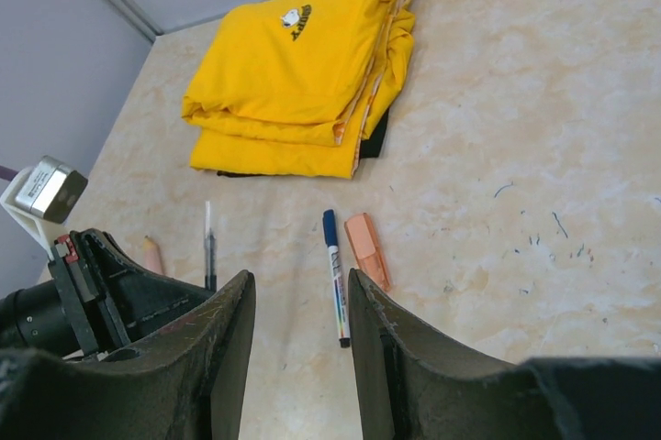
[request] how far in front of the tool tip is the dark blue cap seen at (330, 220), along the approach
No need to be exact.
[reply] Still 19 centimetres.
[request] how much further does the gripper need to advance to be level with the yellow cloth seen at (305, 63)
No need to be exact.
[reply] 38 centimetres forward.
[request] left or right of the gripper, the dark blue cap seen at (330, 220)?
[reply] Right, no doubt.
